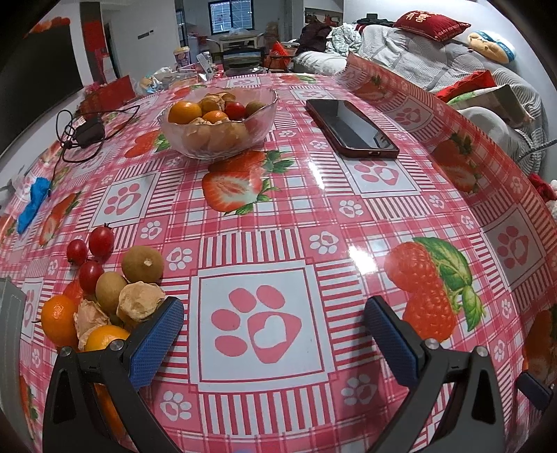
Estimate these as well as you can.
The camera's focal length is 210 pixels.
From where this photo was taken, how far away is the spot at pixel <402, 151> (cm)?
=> The depth is 20.8 centimeters.
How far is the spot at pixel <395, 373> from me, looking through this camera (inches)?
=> Approximately 2.6 inches.
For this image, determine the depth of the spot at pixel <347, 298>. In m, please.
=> Close to 0.114 meters.
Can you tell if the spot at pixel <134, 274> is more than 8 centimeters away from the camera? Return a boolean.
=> True
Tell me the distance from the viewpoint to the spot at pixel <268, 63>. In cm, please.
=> Its depth is about 168.9 centimeters.
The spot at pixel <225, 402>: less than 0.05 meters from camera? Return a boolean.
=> False
